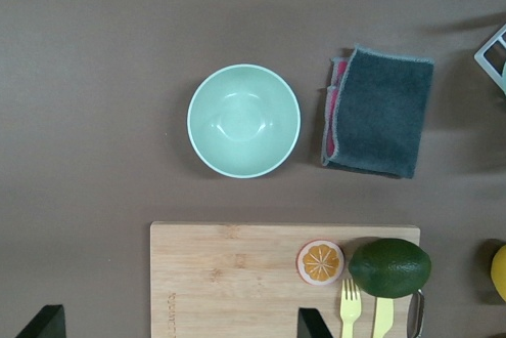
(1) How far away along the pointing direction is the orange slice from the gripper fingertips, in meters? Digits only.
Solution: 0.307
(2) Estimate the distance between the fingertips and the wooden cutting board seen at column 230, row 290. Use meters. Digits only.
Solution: 0.338
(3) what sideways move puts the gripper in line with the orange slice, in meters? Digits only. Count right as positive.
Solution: 0.148
